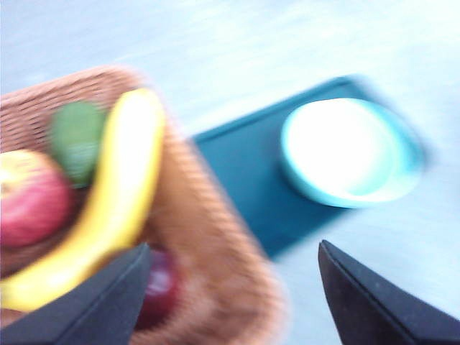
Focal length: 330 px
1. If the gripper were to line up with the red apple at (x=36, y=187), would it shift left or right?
It's left for the red apple at (x=36, y=187).
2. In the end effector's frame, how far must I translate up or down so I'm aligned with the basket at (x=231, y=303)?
It's 11.9 cm down.
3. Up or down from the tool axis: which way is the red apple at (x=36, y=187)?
The gripper should go down.
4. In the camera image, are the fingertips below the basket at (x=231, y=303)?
No.
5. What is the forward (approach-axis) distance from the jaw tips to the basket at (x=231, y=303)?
Close to 10.4 cm.
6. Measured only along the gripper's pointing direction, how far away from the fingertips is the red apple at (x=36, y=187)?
I'd say 11.5 cm.
